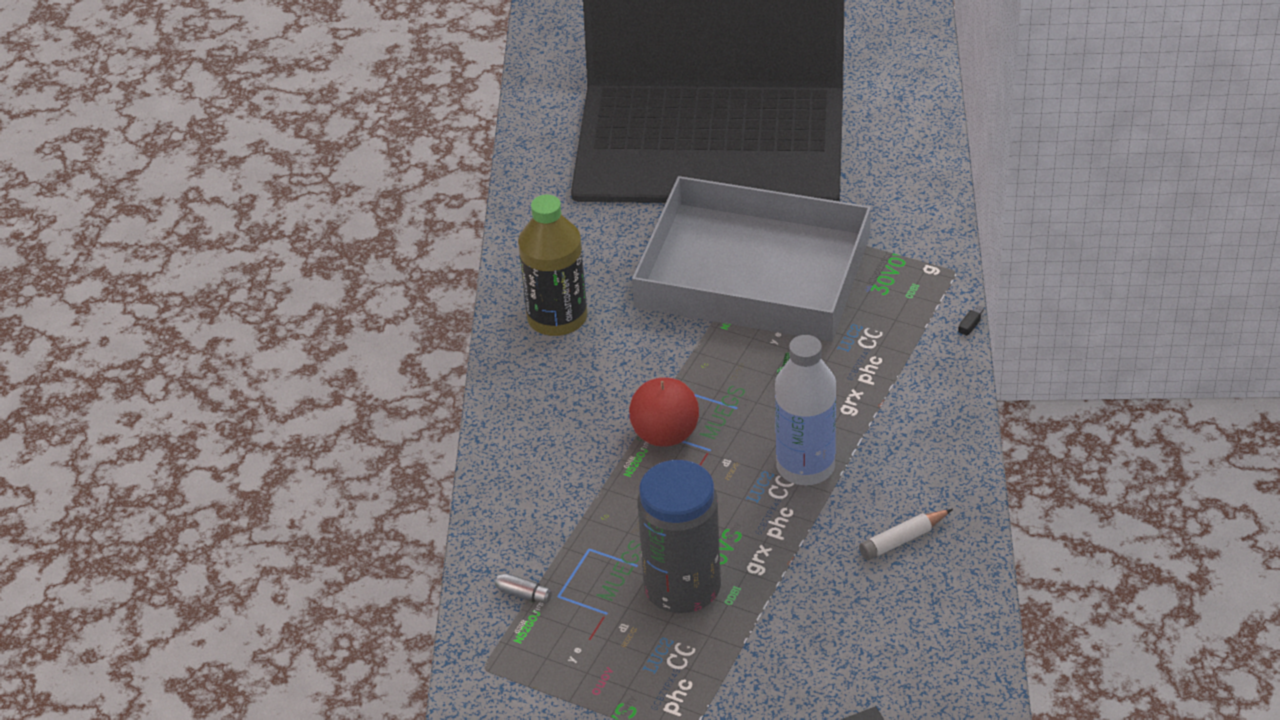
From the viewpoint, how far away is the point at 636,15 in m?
2.701

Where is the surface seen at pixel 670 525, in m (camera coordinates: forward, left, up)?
(2.104, -0.027, -0.149)

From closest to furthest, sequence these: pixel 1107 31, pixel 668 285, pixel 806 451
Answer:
pixel 806 451 < pixel 668 285 < pixel 1107 31

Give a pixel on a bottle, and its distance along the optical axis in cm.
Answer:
(552,270), 240.6 cm

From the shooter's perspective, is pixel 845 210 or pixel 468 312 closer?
pixel 845 210

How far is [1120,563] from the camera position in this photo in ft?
10.660

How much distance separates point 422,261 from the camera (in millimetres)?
3775

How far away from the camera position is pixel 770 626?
7.140 feet

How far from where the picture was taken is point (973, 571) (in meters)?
2.212

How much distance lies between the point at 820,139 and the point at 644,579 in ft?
2.255

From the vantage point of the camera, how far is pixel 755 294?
2496mm

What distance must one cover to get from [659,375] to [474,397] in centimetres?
19.2

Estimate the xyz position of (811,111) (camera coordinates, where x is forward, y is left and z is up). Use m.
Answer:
(2.701, -0.198, 0.287)

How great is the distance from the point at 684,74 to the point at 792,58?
0.420 ft

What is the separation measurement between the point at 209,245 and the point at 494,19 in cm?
73.8

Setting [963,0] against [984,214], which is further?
[963,0]

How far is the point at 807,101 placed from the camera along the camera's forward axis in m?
2.713

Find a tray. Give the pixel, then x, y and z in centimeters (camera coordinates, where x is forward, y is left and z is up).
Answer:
(753,258), at (253.7, -12.3, 11.0)

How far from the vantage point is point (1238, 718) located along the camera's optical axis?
120.14 inches
